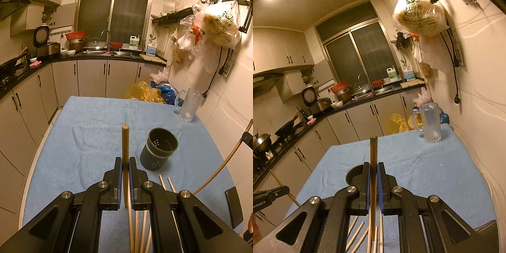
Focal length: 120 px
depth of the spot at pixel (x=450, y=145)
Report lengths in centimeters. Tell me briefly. The depth of the spot at pixel (x=450, y=145) is 40.6 centimeters.
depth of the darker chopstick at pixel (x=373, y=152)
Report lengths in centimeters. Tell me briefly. The depth of the darker chopstick at pixel (x=373, y=152) is 11.8 centimeters.
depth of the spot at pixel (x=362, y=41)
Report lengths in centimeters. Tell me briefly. The depth of the spot at pixel (x=362, y=41) is 165.6 centimeters.
